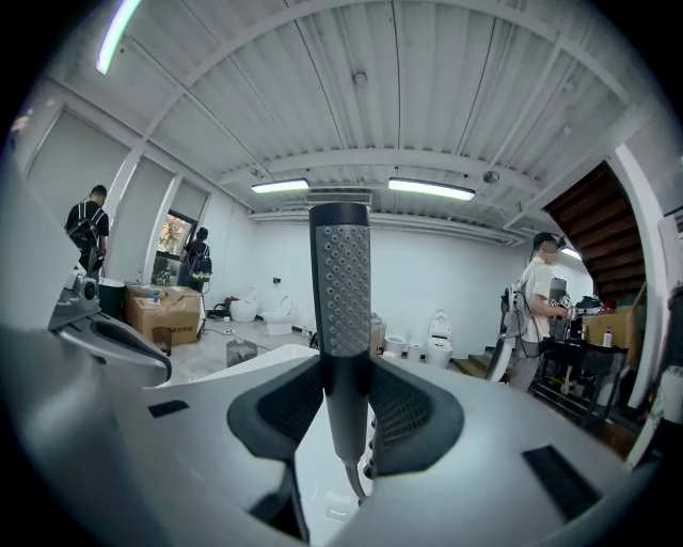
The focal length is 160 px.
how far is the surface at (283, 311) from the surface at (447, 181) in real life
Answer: ~4.91 m
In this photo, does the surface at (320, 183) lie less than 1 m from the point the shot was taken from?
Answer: No
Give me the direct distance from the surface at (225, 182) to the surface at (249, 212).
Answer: ~1.62 m
